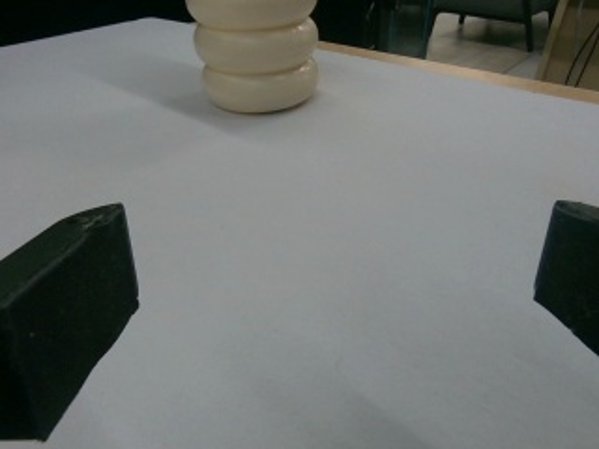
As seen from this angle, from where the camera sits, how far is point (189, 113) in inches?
13.81

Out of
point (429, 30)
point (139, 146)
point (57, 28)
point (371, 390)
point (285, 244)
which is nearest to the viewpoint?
point (371, 390)

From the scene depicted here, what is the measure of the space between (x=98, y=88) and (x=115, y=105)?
5.8 centimetres

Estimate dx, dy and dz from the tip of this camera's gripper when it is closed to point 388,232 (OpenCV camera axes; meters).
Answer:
(0.036, -0.002, 0.101)

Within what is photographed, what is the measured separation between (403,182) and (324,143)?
0.240 ft

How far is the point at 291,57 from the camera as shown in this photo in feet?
1.05

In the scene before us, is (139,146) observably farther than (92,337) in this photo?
Yes

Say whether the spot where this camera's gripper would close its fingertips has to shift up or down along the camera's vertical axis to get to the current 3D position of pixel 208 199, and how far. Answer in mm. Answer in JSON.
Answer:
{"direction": "up", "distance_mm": 22}

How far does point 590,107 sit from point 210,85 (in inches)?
12.53

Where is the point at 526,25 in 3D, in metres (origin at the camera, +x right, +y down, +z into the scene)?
(1.682, -1.475, 2.954)

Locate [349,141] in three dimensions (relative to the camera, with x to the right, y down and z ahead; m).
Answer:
(0.037, -0.061, 0.299)

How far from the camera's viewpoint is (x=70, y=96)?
1.293 feet

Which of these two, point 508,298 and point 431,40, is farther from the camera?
point 431,40

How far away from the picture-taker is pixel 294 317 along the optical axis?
0.17 meters

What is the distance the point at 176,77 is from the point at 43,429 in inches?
16.62

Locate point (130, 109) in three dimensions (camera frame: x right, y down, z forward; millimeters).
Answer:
(-150, -102, 362)

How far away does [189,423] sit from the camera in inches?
5.39

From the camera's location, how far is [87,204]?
0.802 feet

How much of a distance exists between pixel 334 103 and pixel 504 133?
0.465 ft

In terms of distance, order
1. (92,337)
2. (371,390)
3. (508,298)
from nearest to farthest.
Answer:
1. (92,337)
2. (371,390)
3. (508,298)

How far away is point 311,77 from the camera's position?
34.4 cm

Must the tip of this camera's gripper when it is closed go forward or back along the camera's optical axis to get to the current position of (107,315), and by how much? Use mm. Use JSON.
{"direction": "back", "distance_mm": 32}

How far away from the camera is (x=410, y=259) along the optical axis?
19.7cm

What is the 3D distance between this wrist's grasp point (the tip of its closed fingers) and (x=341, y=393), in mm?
62

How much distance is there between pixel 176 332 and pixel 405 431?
0.10 metres

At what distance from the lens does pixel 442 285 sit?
0.596ft

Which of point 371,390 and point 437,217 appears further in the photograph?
point 437,217
